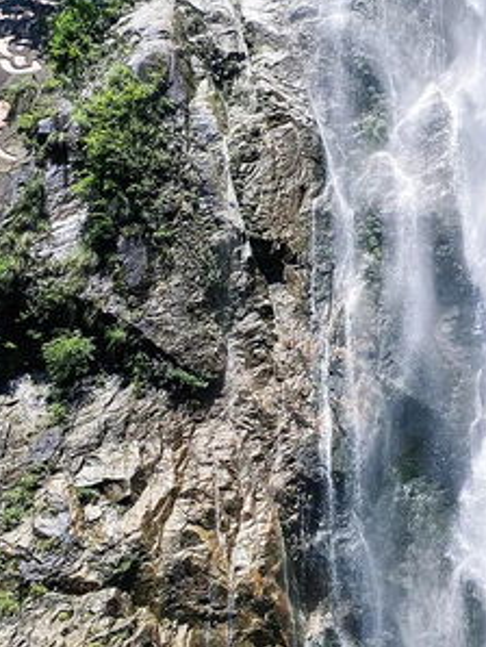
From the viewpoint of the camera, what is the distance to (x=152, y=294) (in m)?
12.1

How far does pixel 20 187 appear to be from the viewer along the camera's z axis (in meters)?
13.8

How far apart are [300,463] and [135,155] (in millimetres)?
5222

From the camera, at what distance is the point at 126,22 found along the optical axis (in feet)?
54.2

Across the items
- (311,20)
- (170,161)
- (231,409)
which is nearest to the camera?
(231,409)

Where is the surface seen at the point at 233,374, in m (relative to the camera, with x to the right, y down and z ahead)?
(-0.10, 0.63, 11.60)

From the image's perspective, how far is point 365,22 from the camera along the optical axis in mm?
16505

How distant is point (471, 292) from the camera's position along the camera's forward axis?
1293 centimetres

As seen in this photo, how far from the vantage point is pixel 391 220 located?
13.7 m

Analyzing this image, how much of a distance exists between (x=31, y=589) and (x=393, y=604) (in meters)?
4.02

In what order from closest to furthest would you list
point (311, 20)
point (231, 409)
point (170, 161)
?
point (231, 409) → point (170, 161) → point (311, 20)

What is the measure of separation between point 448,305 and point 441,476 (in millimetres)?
2603

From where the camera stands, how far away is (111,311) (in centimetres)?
1196

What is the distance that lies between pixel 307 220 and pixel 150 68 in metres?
3.65

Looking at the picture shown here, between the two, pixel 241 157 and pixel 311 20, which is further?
pixel 311 20

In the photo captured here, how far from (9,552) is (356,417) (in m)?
4.49

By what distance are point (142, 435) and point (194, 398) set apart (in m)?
0.81

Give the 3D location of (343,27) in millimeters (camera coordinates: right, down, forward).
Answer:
(1809, -5267, 16473)

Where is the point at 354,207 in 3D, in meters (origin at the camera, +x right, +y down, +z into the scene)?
(1.70, -1.76, 13.98)

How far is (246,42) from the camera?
53.5 feet

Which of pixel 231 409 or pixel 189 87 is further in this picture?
pixel 189 87

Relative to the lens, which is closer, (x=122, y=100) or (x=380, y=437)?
(x=380, y=437)

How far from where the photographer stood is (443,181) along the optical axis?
1404 centimetres
